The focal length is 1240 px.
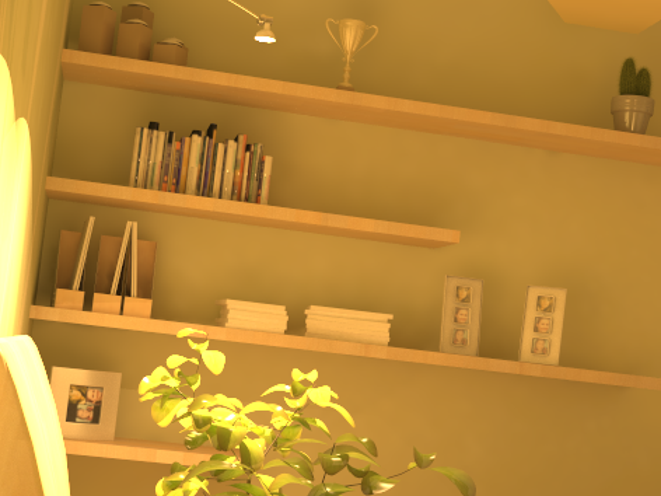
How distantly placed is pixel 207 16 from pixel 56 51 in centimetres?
82

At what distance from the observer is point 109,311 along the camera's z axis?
385cm

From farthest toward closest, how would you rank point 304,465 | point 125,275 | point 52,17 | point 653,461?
point 653,461, point 125,275, point 52,17, point 304,465

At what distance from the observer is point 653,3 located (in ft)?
13.2

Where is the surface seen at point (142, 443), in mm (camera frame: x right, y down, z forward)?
(-608, 630, 3971)

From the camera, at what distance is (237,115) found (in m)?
4.24

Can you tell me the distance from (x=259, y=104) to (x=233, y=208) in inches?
17.7

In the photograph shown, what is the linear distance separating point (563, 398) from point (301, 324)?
0.97 meters

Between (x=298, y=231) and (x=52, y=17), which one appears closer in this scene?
(x=52, y=17)

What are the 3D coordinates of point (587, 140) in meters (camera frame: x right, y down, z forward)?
(0.86, -0.36, 4.19)

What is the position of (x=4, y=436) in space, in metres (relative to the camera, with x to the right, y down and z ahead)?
(-0.51, 0.30, 1.94)

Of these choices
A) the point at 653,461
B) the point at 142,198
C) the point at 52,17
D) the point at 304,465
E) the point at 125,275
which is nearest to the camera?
the point at 304,465

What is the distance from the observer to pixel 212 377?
417 cm

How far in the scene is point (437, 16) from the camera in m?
4.40

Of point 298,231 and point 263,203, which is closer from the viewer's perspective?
point 263,203

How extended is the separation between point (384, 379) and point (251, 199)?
0.80 meters

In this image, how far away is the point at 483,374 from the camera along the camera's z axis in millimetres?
4347

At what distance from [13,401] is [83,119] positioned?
2.33 meters

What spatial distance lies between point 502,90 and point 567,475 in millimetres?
1379

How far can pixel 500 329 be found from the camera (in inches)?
172

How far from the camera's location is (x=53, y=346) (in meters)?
4.08

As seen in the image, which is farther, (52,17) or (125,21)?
(125,21)

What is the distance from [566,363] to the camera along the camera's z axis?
4.41 meters
